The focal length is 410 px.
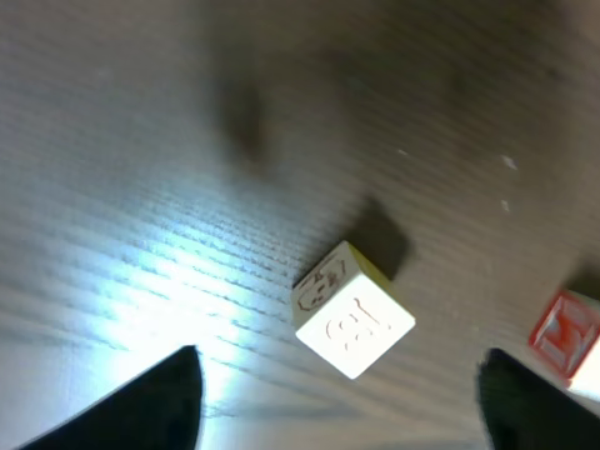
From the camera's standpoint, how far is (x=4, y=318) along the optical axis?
15.6 centimetres

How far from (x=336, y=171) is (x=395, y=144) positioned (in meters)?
0.024

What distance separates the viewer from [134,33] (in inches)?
5.11

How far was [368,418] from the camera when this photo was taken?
7.32 inches

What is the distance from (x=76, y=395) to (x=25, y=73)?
0.393ft

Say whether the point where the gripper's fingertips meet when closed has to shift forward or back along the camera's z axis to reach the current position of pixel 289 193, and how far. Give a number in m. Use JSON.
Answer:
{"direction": "forward", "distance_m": 0.054}

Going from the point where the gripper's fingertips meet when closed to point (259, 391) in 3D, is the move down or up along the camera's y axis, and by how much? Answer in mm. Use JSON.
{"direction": "down", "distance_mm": 37}

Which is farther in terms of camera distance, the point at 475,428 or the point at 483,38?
the point at 475,428

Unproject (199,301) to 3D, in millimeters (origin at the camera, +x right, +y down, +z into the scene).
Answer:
(-38, 29, 160)

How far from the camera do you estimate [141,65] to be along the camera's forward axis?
133 mm

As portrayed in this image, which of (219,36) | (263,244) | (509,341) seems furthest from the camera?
(509,341)

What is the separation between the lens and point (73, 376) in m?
0.166

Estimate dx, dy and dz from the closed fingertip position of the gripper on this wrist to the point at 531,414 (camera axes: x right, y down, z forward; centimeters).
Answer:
(3.1, -0.1, -2.9)

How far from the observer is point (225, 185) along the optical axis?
0.481ft

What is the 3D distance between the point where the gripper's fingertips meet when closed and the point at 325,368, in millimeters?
85

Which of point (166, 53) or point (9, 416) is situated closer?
point (166, 53)

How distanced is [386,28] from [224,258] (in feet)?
0.326

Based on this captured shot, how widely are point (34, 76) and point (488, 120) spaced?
0.499 feet

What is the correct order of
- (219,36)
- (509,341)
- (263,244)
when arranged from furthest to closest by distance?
1. (509,341)
2. (263,244)
3. (219,36)

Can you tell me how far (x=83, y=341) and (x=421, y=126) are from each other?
0.150 metres

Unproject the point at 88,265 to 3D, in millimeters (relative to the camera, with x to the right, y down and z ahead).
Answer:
(-75, 14, 152)

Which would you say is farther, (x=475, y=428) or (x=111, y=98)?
(x=475, y=428)

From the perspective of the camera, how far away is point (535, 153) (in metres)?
0.151

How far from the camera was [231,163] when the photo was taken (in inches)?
5.68

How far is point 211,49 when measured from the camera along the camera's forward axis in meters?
0.133

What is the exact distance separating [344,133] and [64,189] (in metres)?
0.096

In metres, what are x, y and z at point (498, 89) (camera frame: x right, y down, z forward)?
(0.073, -0.050, 0.142)
